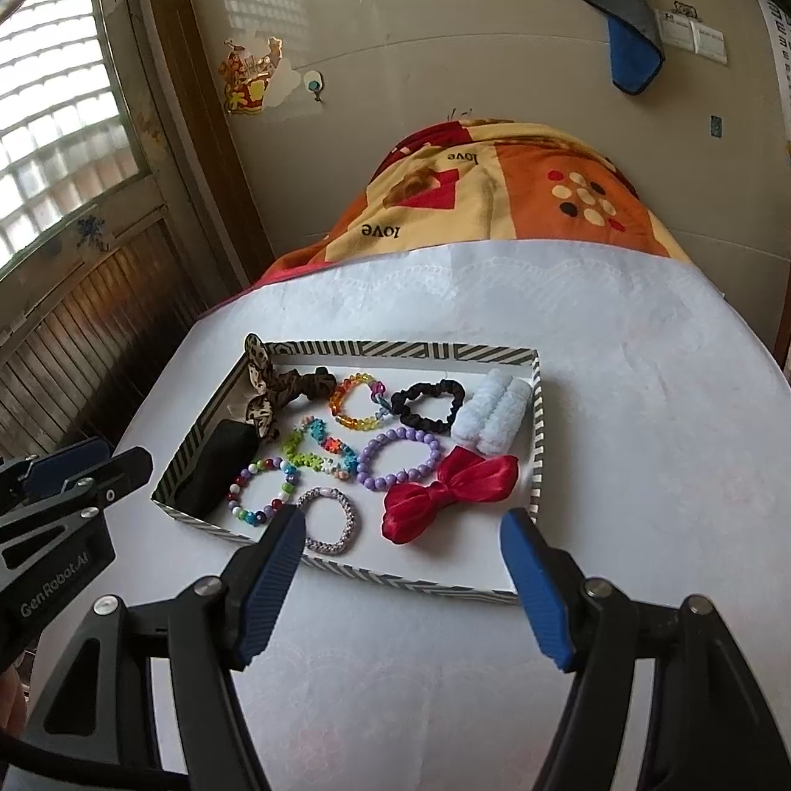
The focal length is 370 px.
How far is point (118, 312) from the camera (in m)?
0.482
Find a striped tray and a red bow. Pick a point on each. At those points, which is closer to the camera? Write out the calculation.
Striped tray: pixel (471, 358), depth ≈ 36.2 cm
Red bow: pixel (468, 476), depth ≈ 26.9 cm
Compare the depths: 26.9 < 36.2
Closer: red bow
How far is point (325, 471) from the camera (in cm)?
32.1
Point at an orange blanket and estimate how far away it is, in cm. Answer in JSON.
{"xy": [458, 179], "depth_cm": 51.8}
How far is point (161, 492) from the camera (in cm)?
30.5
